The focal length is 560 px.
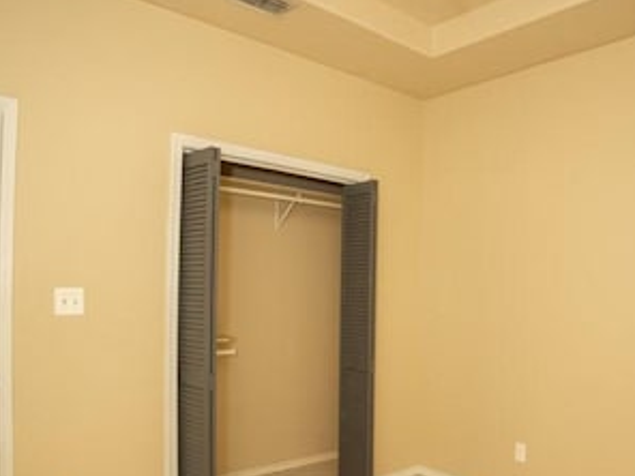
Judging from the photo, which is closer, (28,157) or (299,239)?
(28,157)

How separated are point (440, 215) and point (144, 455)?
248 centimetres

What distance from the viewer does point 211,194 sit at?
9.56ft

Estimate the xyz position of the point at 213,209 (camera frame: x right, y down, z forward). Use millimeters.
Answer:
(-491, -123, 2909)

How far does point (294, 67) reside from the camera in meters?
3.59

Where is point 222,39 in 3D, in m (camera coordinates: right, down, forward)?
(-0.49, -1.07, 3.33)

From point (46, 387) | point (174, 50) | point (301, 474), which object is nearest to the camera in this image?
point (46, 387)

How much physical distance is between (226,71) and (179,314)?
53.8 inches

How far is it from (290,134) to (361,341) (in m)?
1.37

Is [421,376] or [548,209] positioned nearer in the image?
[548,209]

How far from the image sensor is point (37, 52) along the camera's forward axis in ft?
9.22

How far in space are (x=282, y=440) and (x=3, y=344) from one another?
85.0 inches

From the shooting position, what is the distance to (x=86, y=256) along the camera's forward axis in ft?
9.34

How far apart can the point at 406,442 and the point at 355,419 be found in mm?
631

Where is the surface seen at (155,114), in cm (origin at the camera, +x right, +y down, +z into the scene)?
(-79, -60, 309)

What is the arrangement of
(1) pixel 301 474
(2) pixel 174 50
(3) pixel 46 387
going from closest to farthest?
(3) pixel 46 387, (2) pixel 174 50, (1) pixel 301 474

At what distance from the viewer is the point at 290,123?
3.55m

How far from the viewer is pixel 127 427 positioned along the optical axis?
2.87m

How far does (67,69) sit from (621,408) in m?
3.30

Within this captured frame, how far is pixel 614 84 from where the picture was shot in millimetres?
3092

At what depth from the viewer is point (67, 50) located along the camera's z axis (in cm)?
288

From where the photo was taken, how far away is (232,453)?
390 cm

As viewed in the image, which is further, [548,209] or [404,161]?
[404,161]
